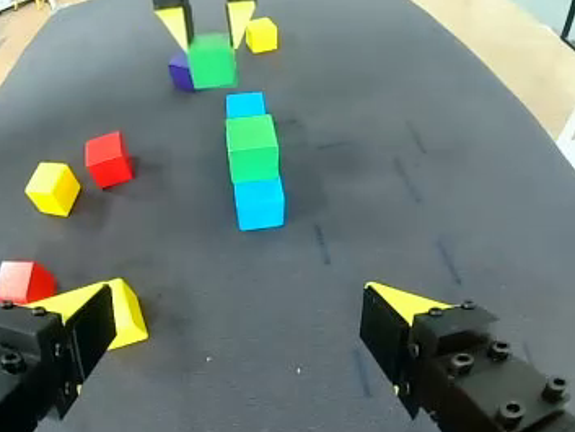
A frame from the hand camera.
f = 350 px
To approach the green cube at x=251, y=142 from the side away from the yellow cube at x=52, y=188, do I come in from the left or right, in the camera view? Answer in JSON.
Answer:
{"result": "right"}
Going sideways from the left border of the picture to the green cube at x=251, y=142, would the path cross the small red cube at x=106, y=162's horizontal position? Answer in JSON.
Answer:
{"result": "yes"}
